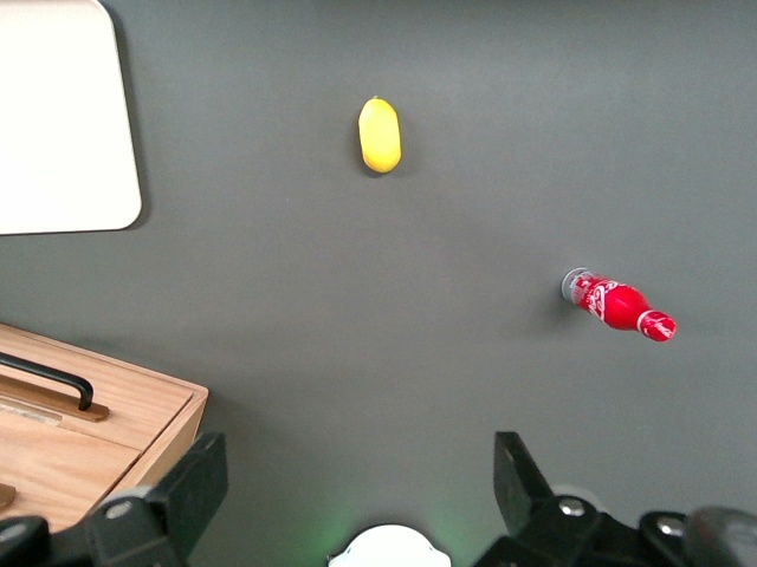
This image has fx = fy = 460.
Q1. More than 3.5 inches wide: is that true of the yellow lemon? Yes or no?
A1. No

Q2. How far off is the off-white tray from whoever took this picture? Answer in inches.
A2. About 21.1 inches.

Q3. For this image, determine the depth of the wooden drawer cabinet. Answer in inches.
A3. Approximately 18.4 inches.

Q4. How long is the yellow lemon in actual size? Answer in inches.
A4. That's around 3.4 inches.

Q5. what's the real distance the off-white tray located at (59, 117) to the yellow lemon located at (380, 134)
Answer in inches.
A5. ~15.0 inches

